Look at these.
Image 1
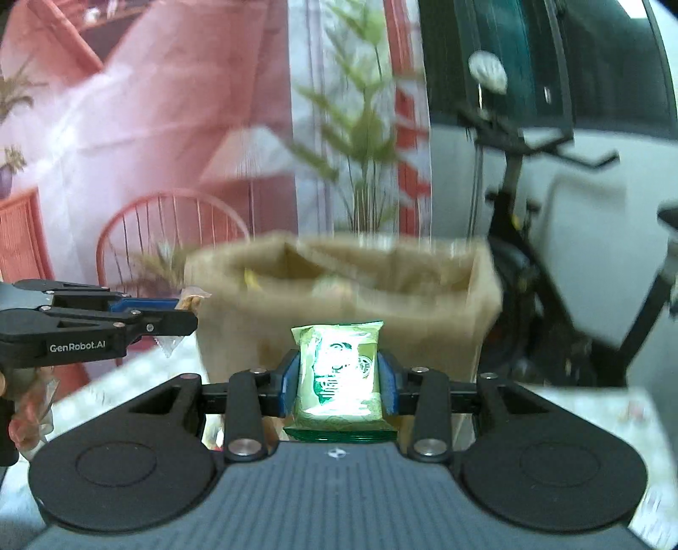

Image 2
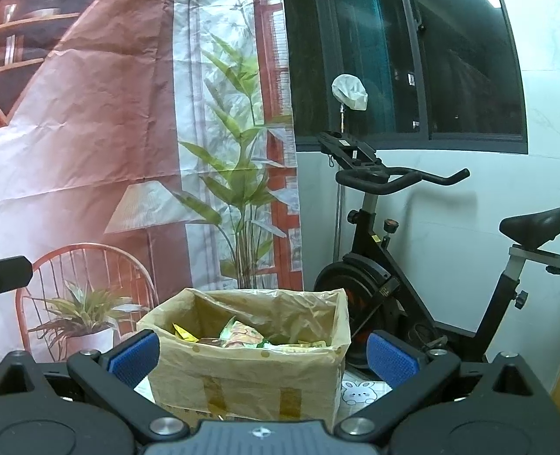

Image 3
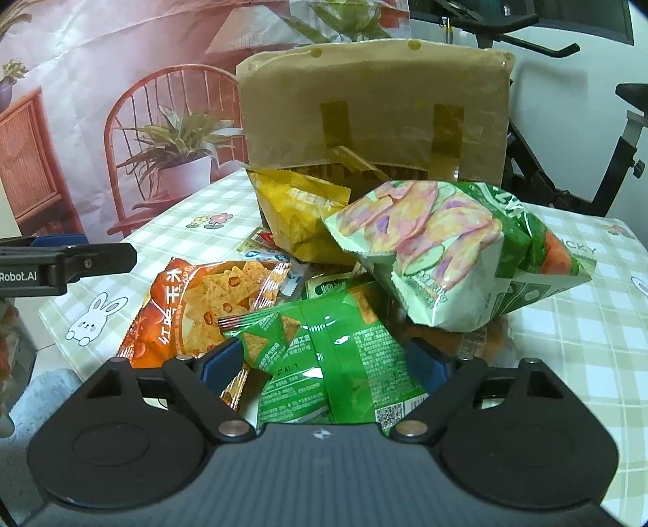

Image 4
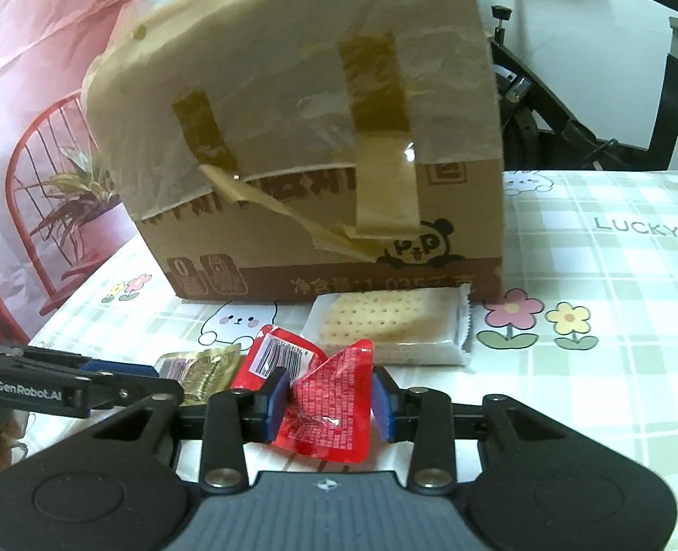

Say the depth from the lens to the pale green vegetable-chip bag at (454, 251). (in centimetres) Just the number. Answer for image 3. 12.6
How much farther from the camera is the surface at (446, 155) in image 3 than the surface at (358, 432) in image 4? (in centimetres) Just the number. 12.6
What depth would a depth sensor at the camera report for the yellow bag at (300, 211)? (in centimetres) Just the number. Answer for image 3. 25.2
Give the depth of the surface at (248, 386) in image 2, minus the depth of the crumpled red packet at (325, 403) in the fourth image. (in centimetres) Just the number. 25.2
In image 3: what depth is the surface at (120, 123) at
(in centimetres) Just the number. 52.5
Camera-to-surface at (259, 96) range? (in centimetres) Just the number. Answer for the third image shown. 28.6
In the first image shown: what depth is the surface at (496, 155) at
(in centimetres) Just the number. 116.9
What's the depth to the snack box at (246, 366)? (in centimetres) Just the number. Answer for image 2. 37.4
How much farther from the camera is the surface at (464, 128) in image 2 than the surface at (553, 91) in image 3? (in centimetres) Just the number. 39.6
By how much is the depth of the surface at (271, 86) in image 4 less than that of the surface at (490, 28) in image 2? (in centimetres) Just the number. 73.1
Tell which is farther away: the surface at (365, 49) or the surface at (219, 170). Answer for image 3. surface at (219, 170)
